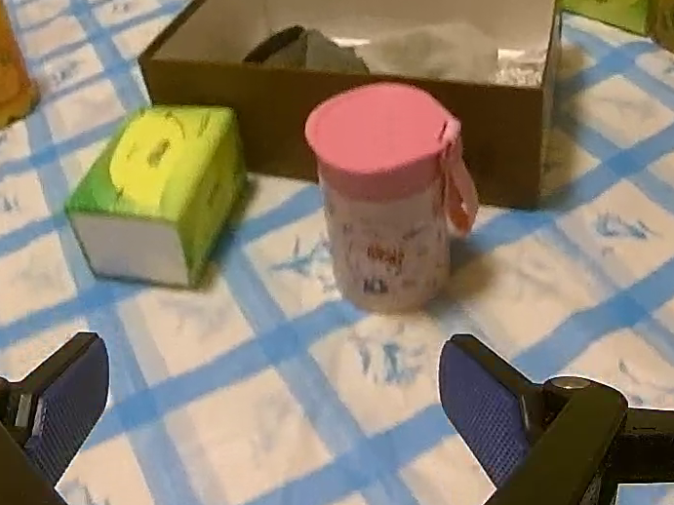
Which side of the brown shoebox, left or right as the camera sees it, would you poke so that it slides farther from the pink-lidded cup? Right
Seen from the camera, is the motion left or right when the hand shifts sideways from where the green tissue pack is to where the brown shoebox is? Right
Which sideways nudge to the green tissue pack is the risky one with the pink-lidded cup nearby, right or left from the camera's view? Right
